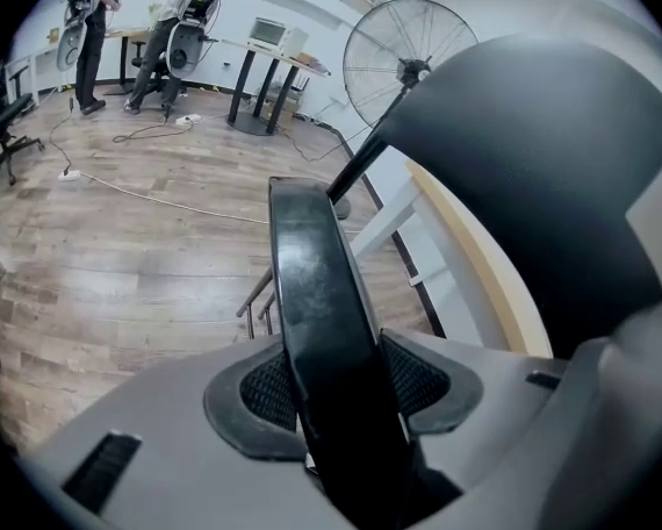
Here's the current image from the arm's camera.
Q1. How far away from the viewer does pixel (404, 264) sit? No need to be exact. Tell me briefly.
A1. The camera sees pixel (404, 264) at a depth of 148 cm.

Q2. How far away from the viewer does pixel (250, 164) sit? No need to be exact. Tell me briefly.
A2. The camera sees pixel (250, 164) at a depth of 116 cm.

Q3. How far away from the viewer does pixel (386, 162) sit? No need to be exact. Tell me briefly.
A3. The camera sees pixel (386, 162) at a depth of 162 cm.

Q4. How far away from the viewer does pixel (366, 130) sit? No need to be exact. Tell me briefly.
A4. The camera sees pixel (366, 130) at a depth of 187 cm.

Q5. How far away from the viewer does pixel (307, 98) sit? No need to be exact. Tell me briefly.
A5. The camera sees pixel (307, 98) at a depth of 187 cm.

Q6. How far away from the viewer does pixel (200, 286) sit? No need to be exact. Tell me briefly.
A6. The camera sees pixel (200, 286) at a depth of 68 cm.

